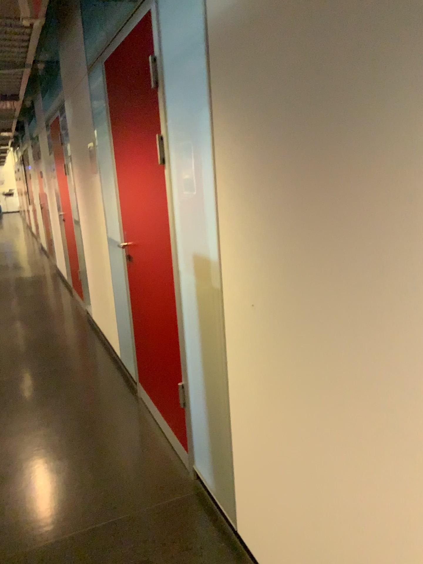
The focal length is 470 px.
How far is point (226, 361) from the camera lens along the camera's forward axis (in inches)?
67.6

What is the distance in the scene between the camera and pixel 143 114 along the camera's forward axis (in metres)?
2.31

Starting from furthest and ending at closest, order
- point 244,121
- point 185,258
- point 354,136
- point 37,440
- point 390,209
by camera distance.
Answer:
point 37,440 → point 185,258 → point 244,121 → point 354,136 → point 390,209

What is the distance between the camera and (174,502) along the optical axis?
211cm

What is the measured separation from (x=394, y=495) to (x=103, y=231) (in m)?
3.22

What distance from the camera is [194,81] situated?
163cm

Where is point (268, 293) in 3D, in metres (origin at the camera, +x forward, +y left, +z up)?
(1.34, -0.17, -0.05)

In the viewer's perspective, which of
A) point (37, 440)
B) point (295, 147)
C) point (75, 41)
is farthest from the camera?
point (75, 41)

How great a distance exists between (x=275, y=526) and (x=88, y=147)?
3060 millimetres

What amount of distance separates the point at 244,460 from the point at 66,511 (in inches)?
37.6

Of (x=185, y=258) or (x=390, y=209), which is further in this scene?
(x=185, y=258)

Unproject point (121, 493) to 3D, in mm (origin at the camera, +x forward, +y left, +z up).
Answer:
(2184, 416, -1014)

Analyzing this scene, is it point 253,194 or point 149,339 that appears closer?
point 253,194

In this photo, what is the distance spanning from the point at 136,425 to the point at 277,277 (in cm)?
183

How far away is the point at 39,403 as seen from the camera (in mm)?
3127

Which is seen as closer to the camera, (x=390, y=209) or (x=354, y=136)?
(x=390, y=209)

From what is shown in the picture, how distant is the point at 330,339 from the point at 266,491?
73cm

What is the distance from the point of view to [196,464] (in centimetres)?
230

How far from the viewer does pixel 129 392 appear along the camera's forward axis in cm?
321

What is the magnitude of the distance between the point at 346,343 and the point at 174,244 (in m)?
1.20

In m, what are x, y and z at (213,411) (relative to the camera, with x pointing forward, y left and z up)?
(1.94, -0.01, -0.56)

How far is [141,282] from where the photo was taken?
9.09 feet

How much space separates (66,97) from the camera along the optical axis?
3.55 metres
